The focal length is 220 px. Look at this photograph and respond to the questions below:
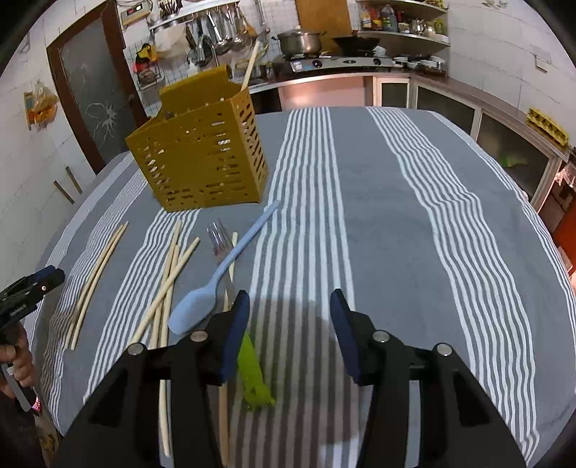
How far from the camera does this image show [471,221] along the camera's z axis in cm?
18.0

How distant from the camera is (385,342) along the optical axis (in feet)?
0.231

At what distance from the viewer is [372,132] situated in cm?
34.3

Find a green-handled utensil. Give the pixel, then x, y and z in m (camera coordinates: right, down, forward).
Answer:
[253, 378], at (-0.023, 0.095, 0.126)

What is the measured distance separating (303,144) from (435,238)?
25.3 centimetres

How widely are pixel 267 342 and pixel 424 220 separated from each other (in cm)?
18.9

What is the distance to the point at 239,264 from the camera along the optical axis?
204 mm

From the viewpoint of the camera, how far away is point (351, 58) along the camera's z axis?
91.8 cm

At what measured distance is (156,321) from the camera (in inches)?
6.64

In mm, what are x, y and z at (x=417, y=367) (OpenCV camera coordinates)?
(48, 48, 61)

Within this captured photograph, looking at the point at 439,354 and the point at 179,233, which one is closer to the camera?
the point at 439,354

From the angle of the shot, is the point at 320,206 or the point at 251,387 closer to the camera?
the point at 251,387

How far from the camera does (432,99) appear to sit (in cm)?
95.9

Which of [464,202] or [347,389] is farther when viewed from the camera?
[464,202]

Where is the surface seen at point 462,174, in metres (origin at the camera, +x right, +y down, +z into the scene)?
(0.245, -0.087, 0.231)

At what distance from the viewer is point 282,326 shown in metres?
0.158

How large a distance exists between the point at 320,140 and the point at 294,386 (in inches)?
13.60

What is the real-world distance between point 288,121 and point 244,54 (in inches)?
47.28
